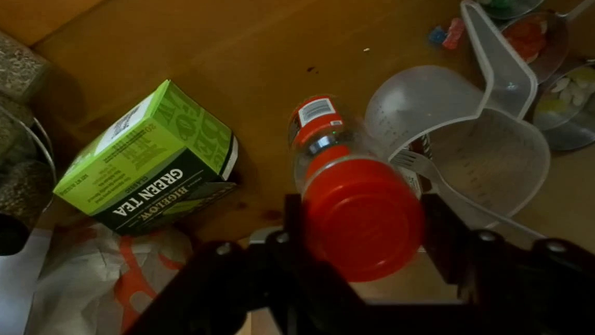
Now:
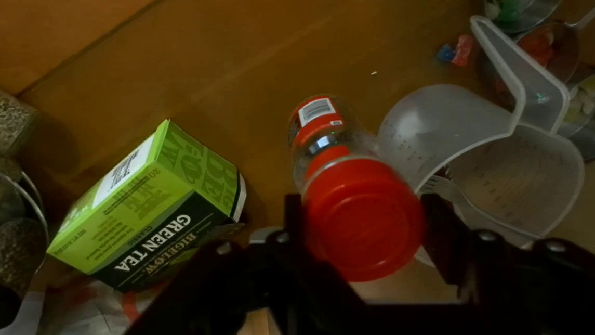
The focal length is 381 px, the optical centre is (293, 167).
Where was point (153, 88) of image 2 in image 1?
[155, 48]
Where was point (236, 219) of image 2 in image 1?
[225, 178]
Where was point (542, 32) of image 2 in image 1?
[533, 20]
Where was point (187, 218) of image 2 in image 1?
[179, 172]
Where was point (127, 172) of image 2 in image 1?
[126, 126]
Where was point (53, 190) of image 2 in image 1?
[63, 137]
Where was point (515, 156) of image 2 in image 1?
[495, 140]
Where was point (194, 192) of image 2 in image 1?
[186, 149]
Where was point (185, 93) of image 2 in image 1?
[186, 55]
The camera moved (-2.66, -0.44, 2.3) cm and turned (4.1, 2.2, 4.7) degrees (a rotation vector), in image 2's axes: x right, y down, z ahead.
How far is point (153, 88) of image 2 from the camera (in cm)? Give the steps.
In image 1: (155, 48)
Lens distortion: small
With the camera's turn undone = (155, 48) rotated by (-4.1, -2.2, -4.7) degrees = (133, 88)
Shift in x = 133 - 153 = -20 px
Pixels from centre = 133 - 293 = -160 px
Depth = (focal length * move right - pixels from centre * move ahead) / shift = (381 * (-2.66) - (-160) * 2.3) / (-20) = (-1013.46 - (-368)) / (-20) = -645.46 / (-20) = 32.3 cm
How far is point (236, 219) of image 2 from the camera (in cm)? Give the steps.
In image 1: (225, 178)
Lens distortion: small
With the camera's turn undone = (225, 178) rotated by (-4.1, -2.2, -4.7) degrees = (212, 212)
Shift in x = 212 - 236 = -24 px
Pixels from centre = 212 - 293 = -81 px
Depth = (focal length * move right - pixels from centre * move ahead) / shift = (381 * (-2.66) - (-81) * 2.3) / (-24) = (-1013.46 - (-186.3)) / (-24) = -827.16 / (-24) = 34.5 cm
